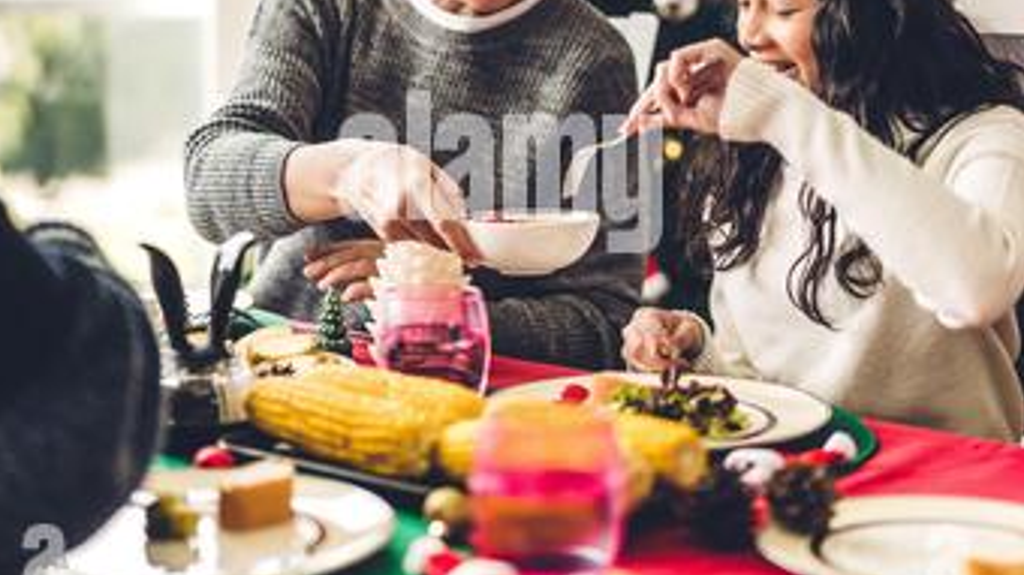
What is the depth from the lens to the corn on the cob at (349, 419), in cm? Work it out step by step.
Opposite edges: (254, 379), (462, 421)
True span across the line of sight ≈ 15.7 cm
Span in the image = √((462 − 254)² + (421 − 379)²) = 212 px
Focal length ≈ 1800 px
Distance from the camera = focal length × true span / span in the image = 1800 × 15.7 / 212 = 133.3 cm
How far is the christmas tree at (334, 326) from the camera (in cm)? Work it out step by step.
Opposite edges: (332, 288), (341, 355)
True span across the line of sight ≈ 6.4 cm
Span in the image = √((341 − 332)² + (355 − 288)²) = 68 px
Distance from the camera = focal length × true span / span in the image = 1800 × 6.4 / 68 = 169.4 cm
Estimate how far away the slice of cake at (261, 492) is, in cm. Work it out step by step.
Opposite edges: (218, 495), (293, 495)
True span across the line of sight ≈ 5.0 cm
Span in the image = 293 − 218 = 75 px
Distance from the camera = focal length × true span / span in the image = 1800 × 5.0 / 75 = 120.0 cm
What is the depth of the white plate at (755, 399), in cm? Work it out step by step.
Opposite edges: (499, 391), (827, 423)
True span across the line of sight ≈ 27.6 cm
Span in the image = √((827 − 499)² + (423 − 391)²) = 330 px
Distance from the camera = focal length × true span / span in the image = 1800 × 27.6 / 330 = 150.5 cm
